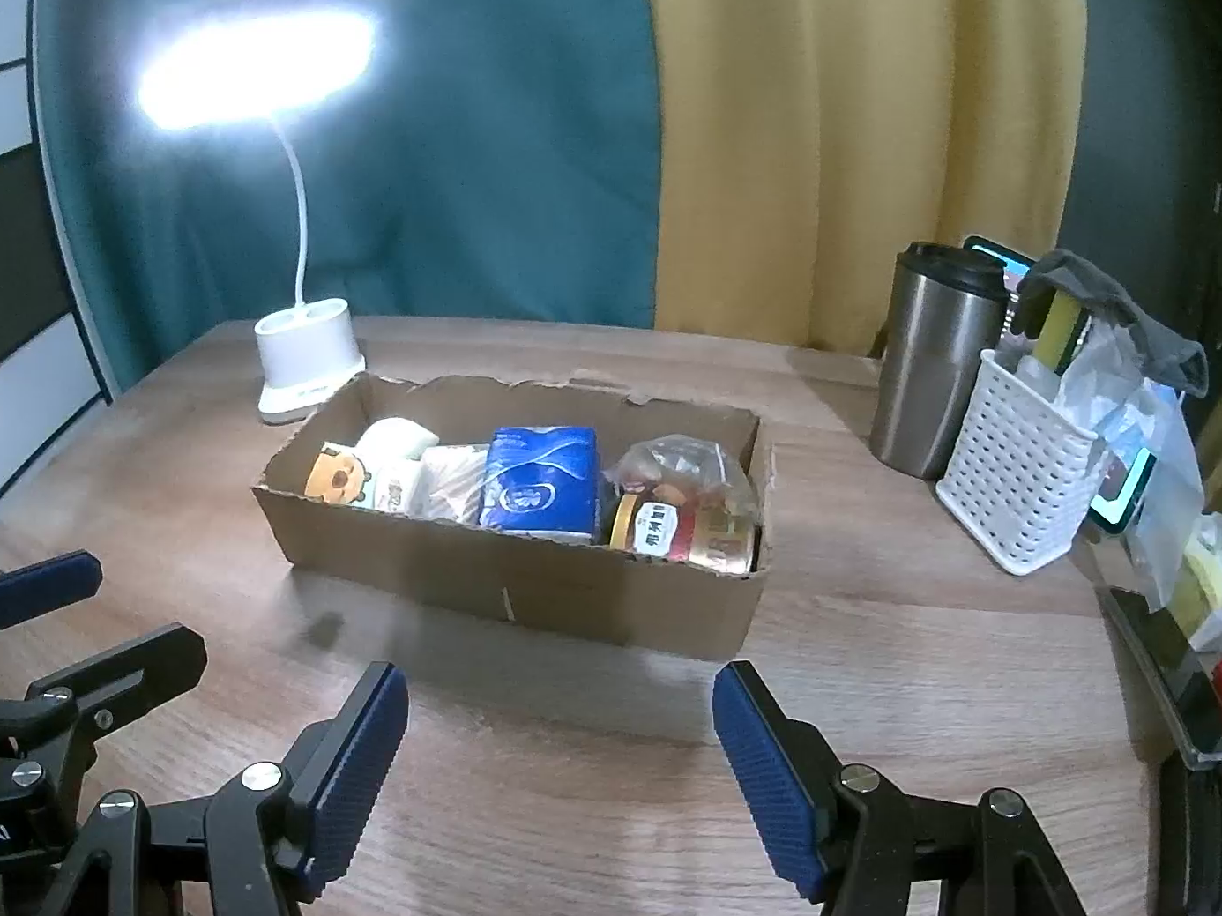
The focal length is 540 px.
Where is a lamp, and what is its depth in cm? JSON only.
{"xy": [309, 351], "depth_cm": 43.6}
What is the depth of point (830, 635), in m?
0.255
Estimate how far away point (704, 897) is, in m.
0.168
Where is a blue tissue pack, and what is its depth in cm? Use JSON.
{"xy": [540, 474], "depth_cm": 26.6}
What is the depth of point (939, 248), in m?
0.272
